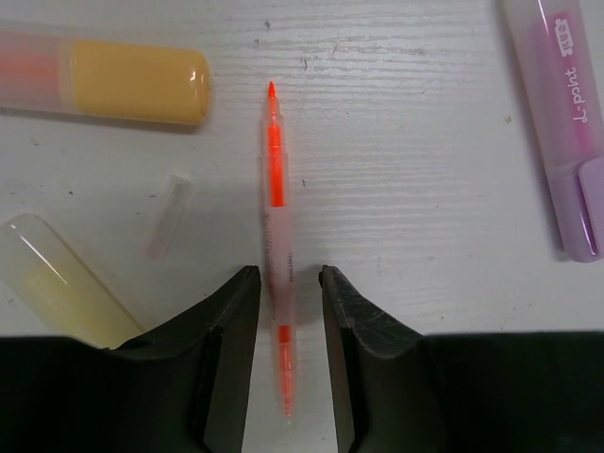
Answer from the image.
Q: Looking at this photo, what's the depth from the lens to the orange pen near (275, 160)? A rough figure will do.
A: 14 centimeters
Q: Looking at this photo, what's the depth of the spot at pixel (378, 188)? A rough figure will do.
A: 15 centimeters
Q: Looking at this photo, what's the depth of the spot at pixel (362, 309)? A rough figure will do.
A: 10 centimeters
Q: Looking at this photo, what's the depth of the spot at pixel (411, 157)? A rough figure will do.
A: 15 centimeters
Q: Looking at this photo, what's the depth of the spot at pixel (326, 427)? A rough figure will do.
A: 17 centimeters
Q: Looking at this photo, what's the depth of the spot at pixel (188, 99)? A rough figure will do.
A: 12 centimeters
